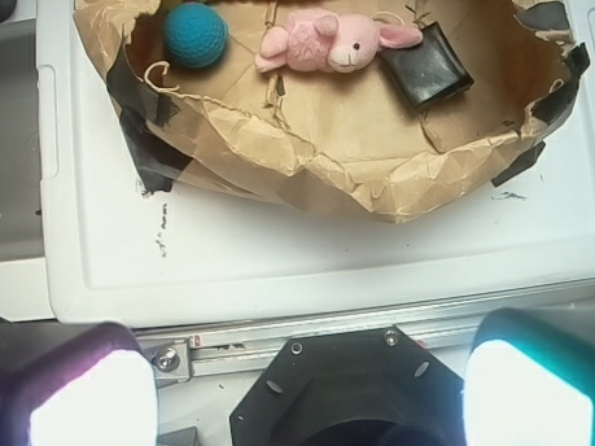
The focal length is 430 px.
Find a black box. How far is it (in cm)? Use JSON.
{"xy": [424, 71], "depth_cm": 27.3}
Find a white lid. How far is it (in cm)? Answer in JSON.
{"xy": [332, 252], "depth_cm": 29.8}
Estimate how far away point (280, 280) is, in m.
0.30
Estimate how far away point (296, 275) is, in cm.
29.7
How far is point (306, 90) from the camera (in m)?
0.30
